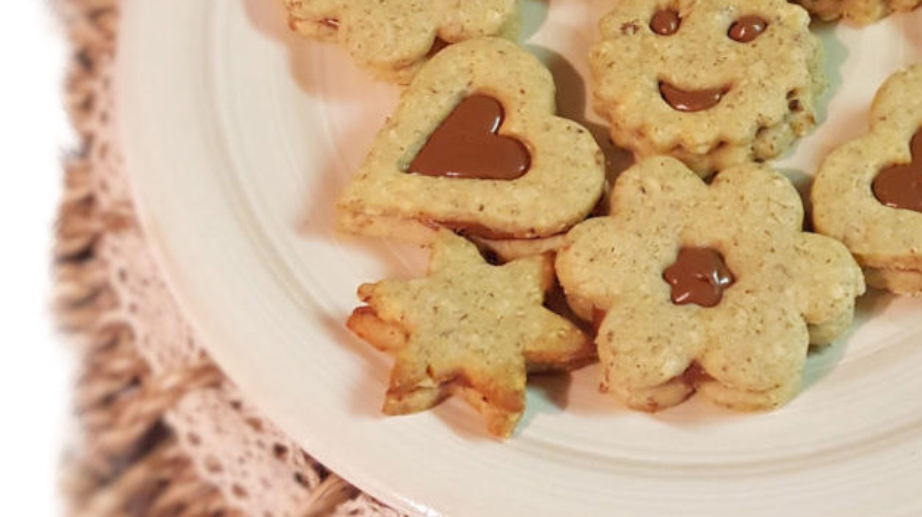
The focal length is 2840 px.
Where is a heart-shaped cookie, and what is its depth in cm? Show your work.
Position in the image: (477, 156)
Endpoints: (340, 199), (590, 135)
Span in pixels = √((590 - 340)² + (199 - 135)²) = 258 px
Physical span ≈ 6.0 cm
Depth = focal length × physical span / span in pixels = 2840 × 6.0 / 258 = 66.0 cm
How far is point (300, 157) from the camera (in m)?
0.676
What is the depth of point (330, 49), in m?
0.696
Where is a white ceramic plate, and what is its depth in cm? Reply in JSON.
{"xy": [903, 364], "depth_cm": 64.0}
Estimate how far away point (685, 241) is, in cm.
64.8
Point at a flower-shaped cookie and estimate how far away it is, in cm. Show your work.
Position in the image: (708, 287)
Endpoints: (560, 268), (852, 304)
Span in pixels = √((852 - 560)² + (304 - 268)²) = 294 px
Physical span ≈ 6.6 cm
Depth = focal length × physical span / span in pixels = 2840 × 6.6 / 294 = 63.8 cm
